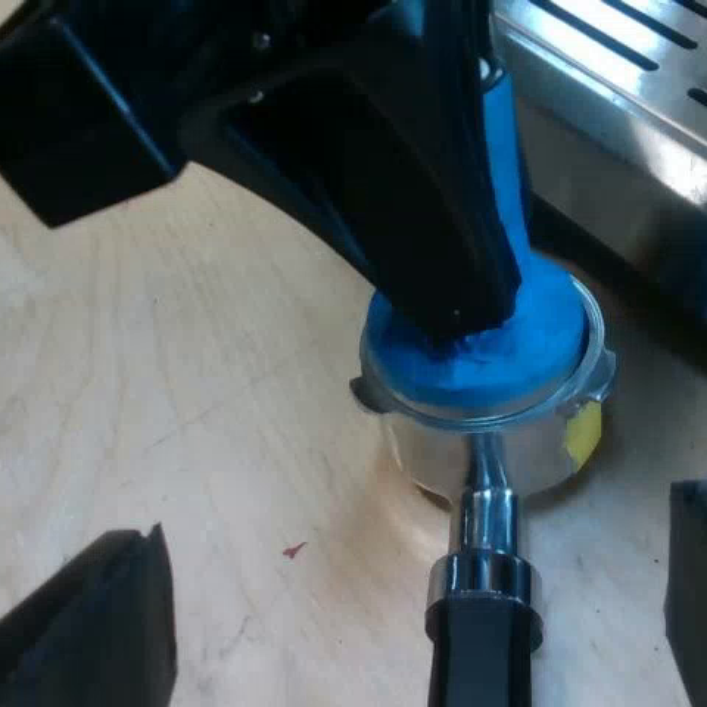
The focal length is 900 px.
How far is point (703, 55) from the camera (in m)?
0.25
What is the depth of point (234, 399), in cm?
26.3
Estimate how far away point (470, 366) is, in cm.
19.4
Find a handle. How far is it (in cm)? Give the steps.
Pixel: (485, 637)
Endpoints: (435, 651), (532, 651)
Span in the image = 532 - 435 = 97 px
Physical span ~ 2.0 cm
Depth = focal length * physical span / span in the image = 900 * 2.0 / 97 = 18.6 cm
